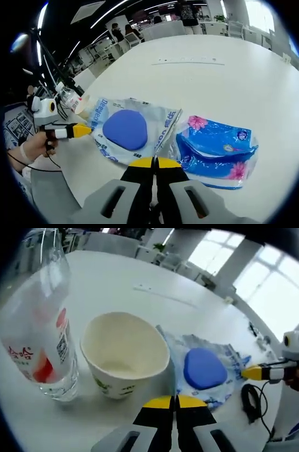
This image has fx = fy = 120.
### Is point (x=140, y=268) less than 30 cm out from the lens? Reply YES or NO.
NO.

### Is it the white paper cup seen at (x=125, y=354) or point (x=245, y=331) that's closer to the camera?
white paper cup seen at (x=125, y=354)

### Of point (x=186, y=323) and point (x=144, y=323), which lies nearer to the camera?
point (x=144, y=323)

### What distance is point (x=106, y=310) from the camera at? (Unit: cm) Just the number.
22.9

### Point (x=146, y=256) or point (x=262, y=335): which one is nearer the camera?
point (x=262, y=335)

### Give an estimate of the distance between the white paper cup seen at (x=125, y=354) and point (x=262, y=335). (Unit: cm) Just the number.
245.7

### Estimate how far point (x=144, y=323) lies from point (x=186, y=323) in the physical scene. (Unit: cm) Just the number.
22.7

